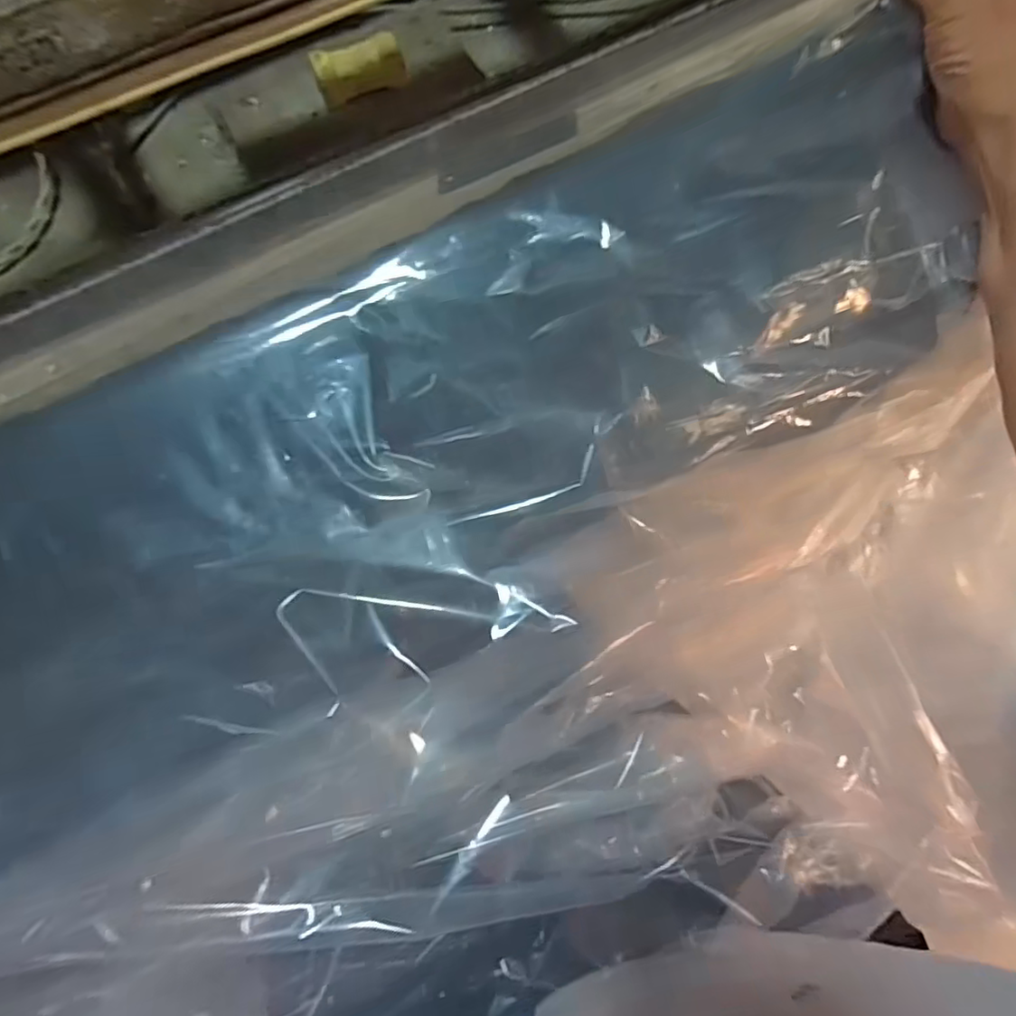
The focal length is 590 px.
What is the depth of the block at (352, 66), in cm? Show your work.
Edge pixels: (316, 82), (402, 52)
Physical span ≈ 5.1 cm
Span in pixels = √((402 - 316)² + (82 - 52)²) = 91 px
Depth = focal length × physical span / span in pixels = 590 × 5.1 / 91 = 33.1 cm
